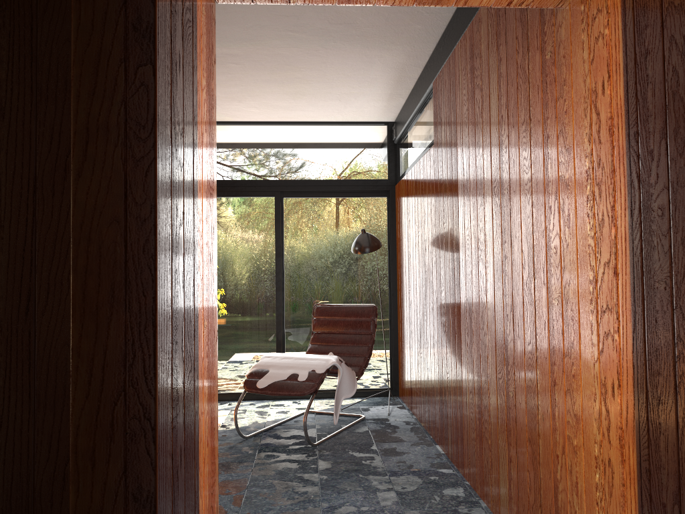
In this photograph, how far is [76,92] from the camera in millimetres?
1077

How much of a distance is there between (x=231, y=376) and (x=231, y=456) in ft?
5.89

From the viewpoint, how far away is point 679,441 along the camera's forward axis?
135cm

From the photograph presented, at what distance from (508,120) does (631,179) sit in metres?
0.99

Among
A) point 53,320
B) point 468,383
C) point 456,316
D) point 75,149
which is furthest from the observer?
point 456,316

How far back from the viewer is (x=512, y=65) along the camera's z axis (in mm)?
2404

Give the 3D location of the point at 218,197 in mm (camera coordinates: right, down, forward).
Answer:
(-1150, -549, 5499)

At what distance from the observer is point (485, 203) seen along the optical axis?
278 centimetres

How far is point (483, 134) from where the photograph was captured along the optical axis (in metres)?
2.81

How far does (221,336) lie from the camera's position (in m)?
5.45

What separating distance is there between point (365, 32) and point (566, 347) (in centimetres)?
241

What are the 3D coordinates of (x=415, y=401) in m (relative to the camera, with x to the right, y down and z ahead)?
(0.57, 1.15, 4.69)

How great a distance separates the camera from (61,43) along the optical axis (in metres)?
1.67

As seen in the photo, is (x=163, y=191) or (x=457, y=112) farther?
(x=457, y=112)

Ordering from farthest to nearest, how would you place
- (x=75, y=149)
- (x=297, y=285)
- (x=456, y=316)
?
(x=297, y=285), (x=456, y=316), (x=75, y=149)

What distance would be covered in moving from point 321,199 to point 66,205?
401cm

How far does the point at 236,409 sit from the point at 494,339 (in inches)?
79.4

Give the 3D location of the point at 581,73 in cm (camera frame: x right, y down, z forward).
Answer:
(73, -56, 181)

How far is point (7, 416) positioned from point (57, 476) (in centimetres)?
21

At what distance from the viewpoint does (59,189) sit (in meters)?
1.65

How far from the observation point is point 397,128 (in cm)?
538

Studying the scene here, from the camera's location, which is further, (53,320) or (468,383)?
(468,383)

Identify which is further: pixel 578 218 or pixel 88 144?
pixel 578 218
